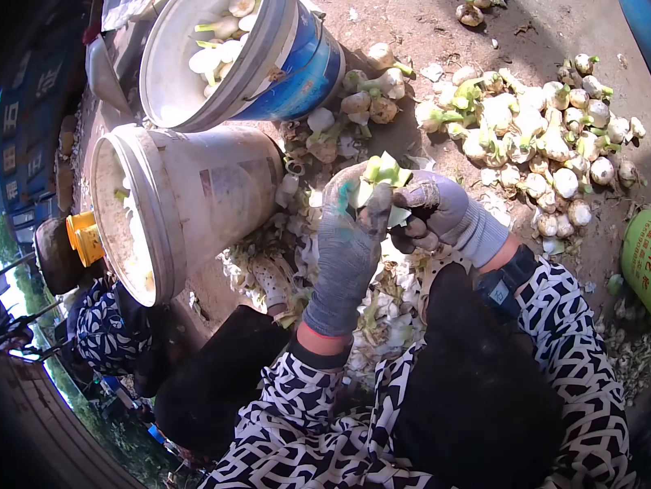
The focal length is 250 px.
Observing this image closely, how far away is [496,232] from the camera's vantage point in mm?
237

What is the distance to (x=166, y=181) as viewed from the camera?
0.276 m

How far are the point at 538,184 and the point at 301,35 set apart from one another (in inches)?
18.42

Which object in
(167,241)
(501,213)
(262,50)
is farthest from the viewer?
(501,213)

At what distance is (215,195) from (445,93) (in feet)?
1.438

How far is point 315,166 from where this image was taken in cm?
53.1

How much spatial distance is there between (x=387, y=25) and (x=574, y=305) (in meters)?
0.592

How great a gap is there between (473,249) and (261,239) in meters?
0.491

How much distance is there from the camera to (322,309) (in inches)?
9.94

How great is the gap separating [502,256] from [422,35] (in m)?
0.448

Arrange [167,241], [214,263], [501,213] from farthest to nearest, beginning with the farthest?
1. [214,263]
2. [501,213]
3. [167,241]

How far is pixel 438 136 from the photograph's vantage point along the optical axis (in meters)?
0.410

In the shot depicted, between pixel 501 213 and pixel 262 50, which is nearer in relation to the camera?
pixel 262 50

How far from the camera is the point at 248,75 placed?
0.733ft

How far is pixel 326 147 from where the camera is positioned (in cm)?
45.4

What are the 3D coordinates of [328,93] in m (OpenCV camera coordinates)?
(0.000, -0.292, 0.425)

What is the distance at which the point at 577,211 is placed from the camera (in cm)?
28.4

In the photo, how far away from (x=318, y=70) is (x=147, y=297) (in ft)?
1.608

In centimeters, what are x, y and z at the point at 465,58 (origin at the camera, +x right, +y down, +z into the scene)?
(26.1, -36.4, 33.0)

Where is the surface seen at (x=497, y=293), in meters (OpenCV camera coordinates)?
(0.185, 0.055, 0.223)

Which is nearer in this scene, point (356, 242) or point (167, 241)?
point (356, 242)

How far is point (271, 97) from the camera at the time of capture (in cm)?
31.2
